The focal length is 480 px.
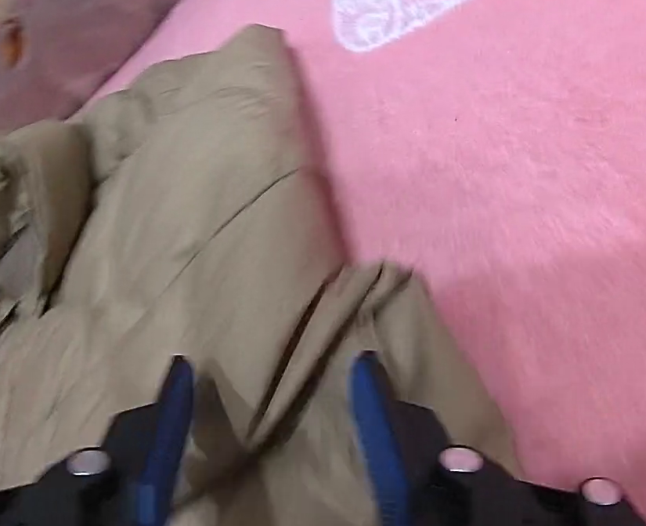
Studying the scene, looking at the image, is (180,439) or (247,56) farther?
(247,56)

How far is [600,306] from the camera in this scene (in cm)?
11.2

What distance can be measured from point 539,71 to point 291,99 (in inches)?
3.65

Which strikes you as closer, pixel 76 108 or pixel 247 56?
pixel 247 56

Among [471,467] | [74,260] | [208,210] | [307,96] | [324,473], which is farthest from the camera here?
[74,260]

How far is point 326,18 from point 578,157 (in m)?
0.16

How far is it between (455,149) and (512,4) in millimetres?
73

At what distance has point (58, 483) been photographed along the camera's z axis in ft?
0.21

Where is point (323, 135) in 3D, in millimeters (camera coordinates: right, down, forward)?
(0, -53, 199)

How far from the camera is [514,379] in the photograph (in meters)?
0.12

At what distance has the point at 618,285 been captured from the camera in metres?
0.11

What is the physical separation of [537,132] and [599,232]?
41mm

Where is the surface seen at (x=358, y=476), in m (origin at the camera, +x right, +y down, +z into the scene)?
(0.010, 0.055, 0.118)

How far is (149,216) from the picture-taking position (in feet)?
0.61

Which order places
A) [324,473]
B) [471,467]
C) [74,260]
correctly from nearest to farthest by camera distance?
[471,467] → [324,473] → [74,260]

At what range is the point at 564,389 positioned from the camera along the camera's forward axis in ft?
0.36

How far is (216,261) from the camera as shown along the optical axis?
15.7cm

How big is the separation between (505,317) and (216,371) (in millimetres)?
84

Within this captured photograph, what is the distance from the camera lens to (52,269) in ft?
0.81

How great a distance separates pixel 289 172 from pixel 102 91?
1.193 feet

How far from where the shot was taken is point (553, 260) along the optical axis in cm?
12.5

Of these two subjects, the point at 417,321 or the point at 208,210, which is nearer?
the point at 417,321

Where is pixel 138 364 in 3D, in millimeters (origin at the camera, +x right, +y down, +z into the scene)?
(-64, 36, 158)
